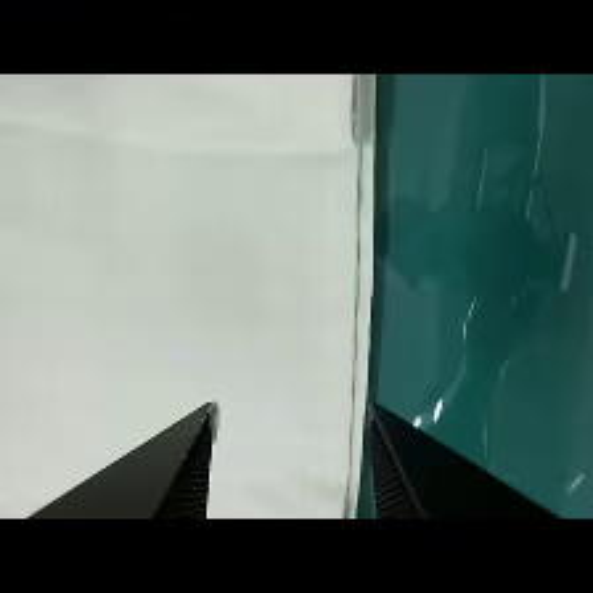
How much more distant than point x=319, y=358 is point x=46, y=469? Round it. 8 cm
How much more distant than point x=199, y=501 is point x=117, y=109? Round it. 11 cm
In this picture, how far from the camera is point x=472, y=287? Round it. 23 cm
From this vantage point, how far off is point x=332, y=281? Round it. 25 cm
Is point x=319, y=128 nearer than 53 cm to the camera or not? yes
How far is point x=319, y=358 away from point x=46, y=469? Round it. 18 cm
